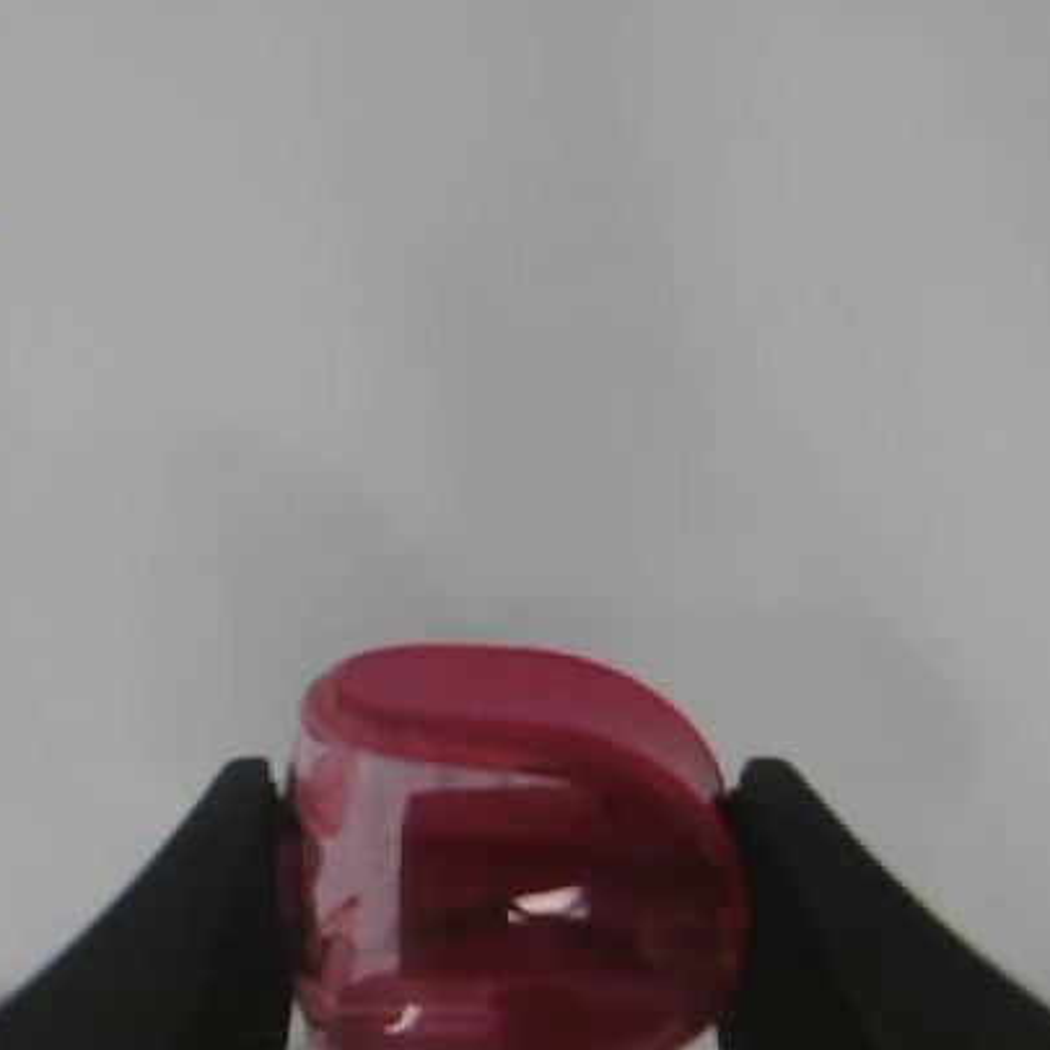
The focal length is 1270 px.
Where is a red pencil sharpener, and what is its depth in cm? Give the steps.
Pixel: (517, 885)
Edge pixels: (296, 869), (740, 869)
Apparent size = 740 - 296 = 444 px
Actual size: about 3.6 cm
Depth = focal length * actual size / apparent size = 1270 * 3.6 / 444 = 10.3 cm
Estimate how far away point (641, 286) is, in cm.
19.9
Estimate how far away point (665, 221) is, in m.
0.198
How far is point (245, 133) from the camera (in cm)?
19.5
